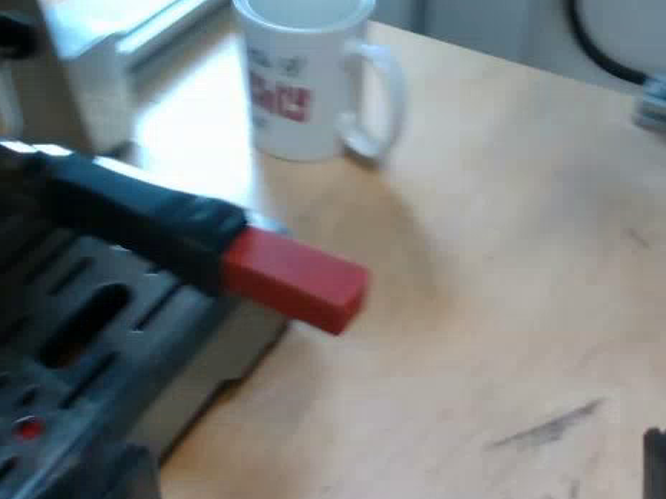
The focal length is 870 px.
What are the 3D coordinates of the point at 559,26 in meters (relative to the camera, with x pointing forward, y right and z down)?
(1.479, 0.380, -0.374)

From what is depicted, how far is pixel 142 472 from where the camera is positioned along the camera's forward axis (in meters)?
0.111

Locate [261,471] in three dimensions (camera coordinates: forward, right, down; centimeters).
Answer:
(40.6, -3.3, 10.4)

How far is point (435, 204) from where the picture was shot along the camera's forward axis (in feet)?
1.806

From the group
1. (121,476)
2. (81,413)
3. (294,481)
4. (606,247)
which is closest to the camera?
(121,476)

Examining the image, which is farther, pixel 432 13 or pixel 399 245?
pixel 432 13

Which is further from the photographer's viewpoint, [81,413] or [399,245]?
[399,245]

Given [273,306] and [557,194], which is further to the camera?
[557,194]

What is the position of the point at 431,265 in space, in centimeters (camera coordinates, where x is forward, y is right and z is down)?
(50.9, 5.8, 1.0)

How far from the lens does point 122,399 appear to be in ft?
1.209

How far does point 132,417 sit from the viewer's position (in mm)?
366

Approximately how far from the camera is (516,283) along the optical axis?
499 mm

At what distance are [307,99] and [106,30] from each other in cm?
12.5

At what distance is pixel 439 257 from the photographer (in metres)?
0.514

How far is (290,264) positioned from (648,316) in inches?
10.71

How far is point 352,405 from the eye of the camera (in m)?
0.434

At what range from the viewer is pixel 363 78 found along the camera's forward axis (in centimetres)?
56.4

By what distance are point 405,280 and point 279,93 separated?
144mm

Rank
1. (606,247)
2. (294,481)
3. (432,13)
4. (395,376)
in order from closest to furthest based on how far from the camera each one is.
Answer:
(294,481), (395,376), (606,247), (432,13)

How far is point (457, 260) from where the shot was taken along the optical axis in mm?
513

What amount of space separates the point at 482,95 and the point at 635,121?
109mm

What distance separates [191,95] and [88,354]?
0.296 meters

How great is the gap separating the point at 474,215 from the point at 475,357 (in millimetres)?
117
